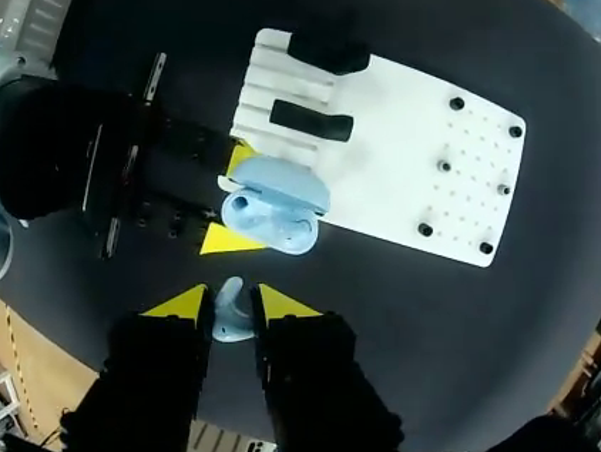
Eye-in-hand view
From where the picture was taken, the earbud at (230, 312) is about 4.1 in away.
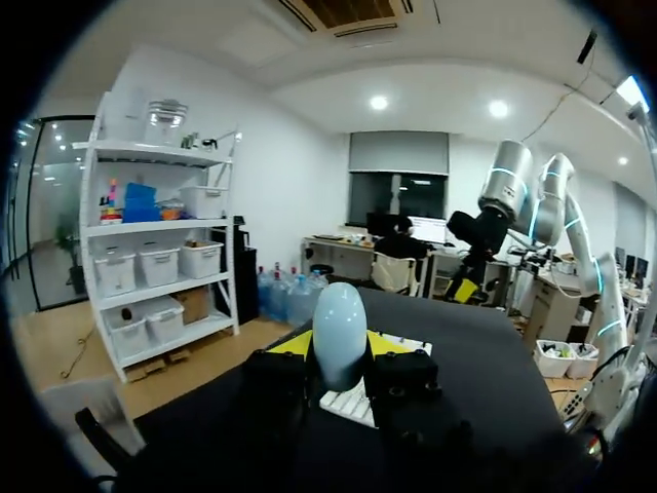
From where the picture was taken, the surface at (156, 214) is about 38.2 in away.
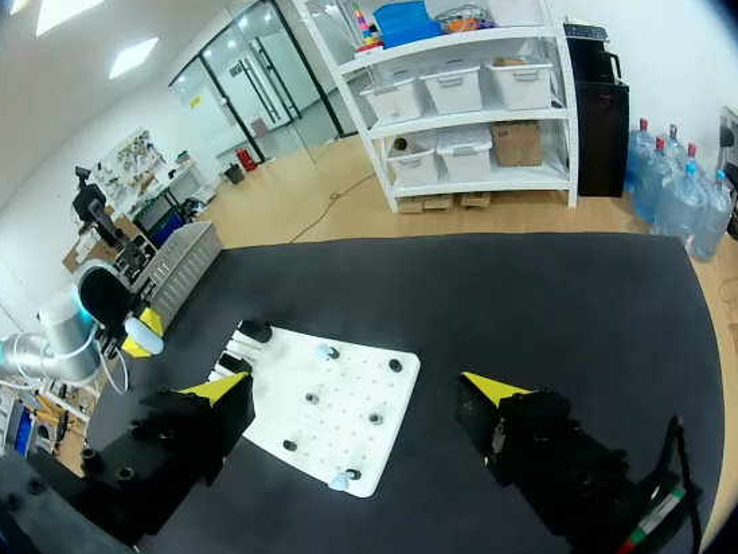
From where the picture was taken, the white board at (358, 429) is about 10.0 in away.
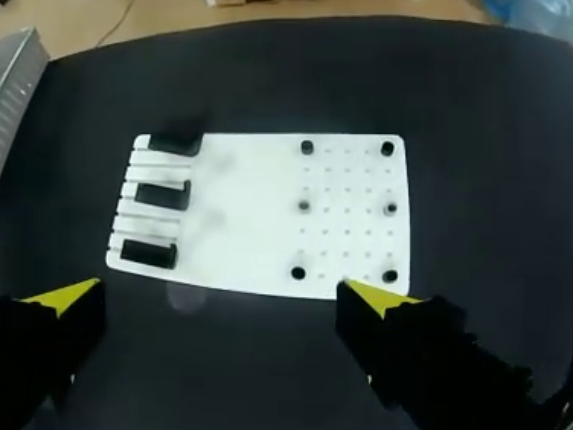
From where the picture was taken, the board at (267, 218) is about 11.7 in away.
